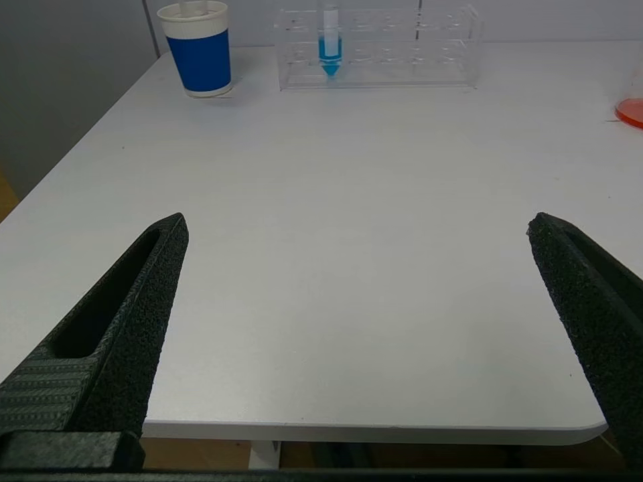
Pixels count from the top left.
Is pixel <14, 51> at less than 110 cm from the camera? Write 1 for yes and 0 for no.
1

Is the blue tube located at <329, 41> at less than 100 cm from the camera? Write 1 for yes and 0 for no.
1

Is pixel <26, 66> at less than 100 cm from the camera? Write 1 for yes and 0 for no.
1

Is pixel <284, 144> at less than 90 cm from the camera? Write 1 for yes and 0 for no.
1

